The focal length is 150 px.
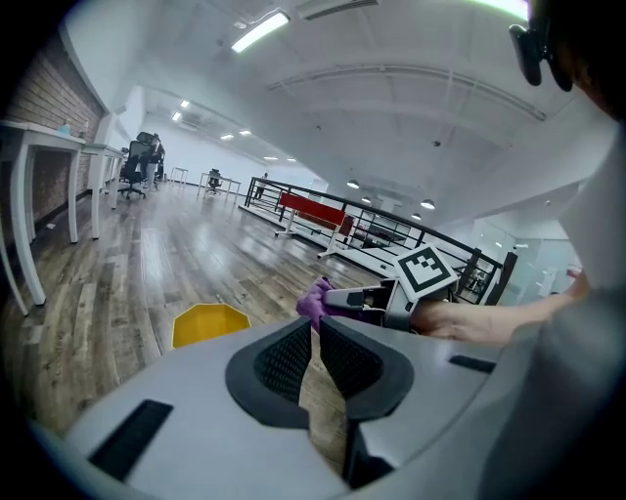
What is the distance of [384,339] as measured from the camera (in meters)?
0.06

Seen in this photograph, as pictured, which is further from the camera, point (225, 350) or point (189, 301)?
point (189, 301)

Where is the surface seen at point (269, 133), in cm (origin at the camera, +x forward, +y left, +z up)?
(334.8, 118.0, 308.4)

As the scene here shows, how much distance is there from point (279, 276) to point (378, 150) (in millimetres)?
4535

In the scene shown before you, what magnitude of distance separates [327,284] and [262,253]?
1.55 metres

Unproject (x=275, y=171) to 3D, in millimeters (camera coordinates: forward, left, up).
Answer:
(5259, 1452, 2908)

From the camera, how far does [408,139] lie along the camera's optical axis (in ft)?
9.30

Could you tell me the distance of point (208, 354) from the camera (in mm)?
49

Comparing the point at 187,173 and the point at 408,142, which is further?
the point at 187,173

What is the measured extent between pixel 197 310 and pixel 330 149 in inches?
215.48

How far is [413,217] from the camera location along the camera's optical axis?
5171mm

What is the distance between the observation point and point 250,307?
84.0cm

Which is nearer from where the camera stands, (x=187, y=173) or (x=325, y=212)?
(x=325, y=212)

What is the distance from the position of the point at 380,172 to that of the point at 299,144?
285.5 centimetres

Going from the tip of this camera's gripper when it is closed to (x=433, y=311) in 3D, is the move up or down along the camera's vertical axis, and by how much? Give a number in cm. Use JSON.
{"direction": "down", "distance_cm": 2.6}

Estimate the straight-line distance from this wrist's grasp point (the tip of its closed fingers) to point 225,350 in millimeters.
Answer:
74

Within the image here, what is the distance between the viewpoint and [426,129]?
2.30 metres

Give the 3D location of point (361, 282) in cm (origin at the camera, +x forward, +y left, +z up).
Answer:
(183.5, -63.2, -47.8)

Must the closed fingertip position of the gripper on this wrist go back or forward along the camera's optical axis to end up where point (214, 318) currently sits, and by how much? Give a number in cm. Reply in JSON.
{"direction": "forward", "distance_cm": 30.9}

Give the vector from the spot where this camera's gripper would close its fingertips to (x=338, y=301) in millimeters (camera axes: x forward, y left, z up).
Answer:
(105, -32, -31)

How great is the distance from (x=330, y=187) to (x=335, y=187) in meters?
0.24

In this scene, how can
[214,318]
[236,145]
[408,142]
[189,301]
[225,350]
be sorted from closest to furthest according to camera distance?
[225,350] → [214,318] → [189,301] → [408,142] → [236,145]

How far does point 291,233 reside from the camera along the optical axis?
2.90 metres

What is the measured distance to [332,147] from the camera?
4320mm

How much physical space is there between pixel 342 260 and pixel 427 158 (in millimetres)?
3737

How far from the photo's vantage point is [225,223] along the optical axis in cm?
221.5

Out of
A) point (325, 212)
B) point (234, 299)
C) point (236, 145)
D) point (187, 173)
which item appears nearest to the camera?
point (234, 299)
